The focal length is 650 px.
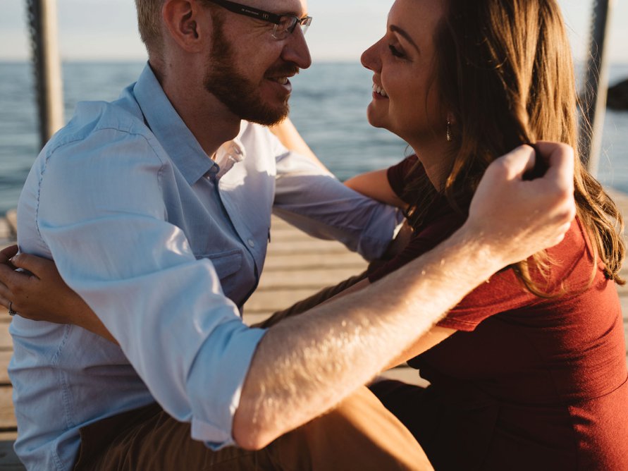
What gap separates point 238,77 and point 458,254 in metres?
1.19

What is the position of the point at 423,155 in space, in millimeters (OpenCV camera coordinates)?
(338, -246, 1990)

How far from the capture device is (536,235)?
1292 millimetres

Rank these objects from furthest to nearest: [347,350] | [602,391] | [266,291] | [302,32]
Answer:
1. [266,291]
2. [302,32]
3. [602,391]
4. [347,350]

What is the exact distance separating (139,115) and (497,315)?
116 cm

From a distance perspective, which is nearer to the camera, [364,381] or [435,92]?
[364,381]

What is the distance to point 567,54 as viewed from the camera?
1.67 m

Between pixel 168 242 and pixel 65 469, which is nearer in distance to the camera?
pixel 168 242

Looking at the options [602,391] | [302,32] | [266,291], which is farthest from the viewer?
[266,291]

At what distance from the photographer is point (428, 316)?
1268mm

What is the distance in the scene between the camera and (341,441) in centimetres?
138

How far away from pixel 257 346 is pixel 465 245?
453 mm

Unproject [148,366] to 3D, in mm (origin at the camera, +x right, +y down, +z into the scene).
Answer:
(-316, 250, 1243)

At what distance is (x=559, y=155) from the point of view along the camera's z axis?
131cm

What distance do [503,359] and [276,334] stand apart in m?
0.64

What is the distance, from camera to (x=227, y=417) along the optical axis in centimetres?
117

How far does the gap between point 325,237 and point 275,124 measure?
0.71 m

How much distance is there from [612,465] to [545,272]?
529 mm

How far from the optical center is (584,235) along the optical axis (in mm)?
1561

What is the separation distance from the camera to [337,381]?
1.21 meters

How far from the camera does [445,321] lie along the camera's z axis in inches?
55.2

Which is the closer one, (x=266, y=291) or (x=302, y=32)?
(x=302, y=32)

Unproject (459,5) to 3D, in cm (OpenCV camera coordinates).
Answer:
(38, -59, 166)
